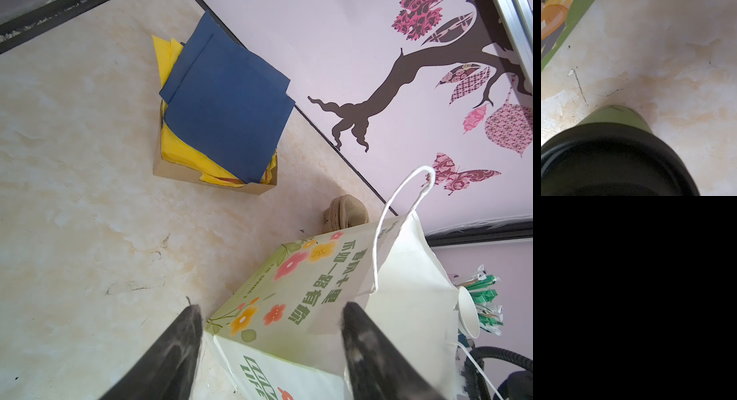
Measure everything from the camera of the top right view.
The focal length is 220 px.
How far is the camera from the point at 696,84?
205 mm

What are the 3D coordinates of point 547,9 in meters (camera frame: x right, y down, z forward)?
(-0.057, -0.051, 0.132)

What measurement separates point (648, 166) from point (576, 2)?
0.127 m

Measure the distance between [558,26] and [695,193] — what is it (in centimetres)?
14.0

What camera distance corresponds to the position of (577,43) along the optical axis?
19.4cm

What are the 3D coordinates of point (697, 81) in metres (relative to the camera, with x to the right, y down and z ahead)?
(0.049, -0.013, 0.205)

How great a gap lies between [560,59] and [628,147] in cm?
13.7

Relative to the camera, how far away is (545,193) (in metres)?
0.071

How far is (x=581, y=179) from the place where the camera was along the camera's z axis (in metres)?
0.072

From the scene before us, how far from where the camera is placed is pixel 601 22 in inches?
7.57

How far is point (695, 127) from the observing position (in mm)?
212

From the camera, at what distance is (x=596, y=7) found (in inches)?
7.48

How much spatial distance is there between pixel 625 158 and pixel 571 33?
0.473 ft

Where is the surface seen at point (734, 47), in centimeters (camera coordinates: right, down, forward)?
(7.7, -3.9, 20.2)

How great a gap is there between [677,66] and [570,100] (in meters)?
0.101

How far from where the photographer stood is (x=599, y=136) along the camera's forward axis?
0.086m

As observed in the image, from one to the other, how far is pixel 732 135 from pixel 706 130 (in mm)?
23

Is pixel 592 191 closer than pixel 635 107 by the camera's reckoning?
Yes

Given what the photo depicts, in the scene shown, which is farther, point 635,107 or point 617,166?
point 635,107

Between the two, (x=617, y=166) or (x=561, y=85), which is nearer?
(x=617, y=166)

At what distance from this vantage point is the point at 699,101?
20.8 centimetres
